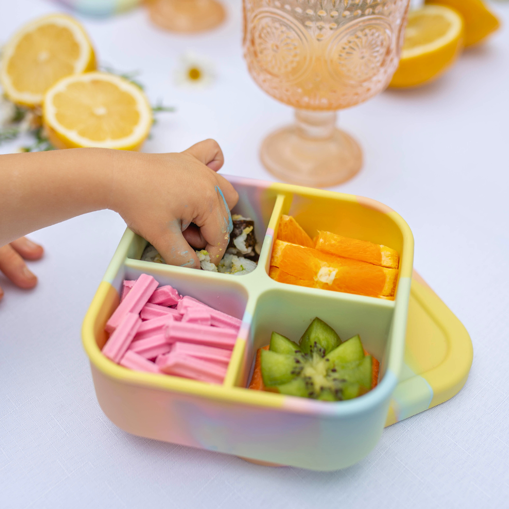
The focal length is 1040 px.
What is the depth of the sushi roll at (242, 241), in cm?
52.7
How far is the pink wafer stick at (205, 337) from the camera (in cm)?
47.9
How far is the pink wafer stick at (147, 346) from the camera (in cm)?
47.7
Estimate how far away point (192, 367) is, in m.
0.465
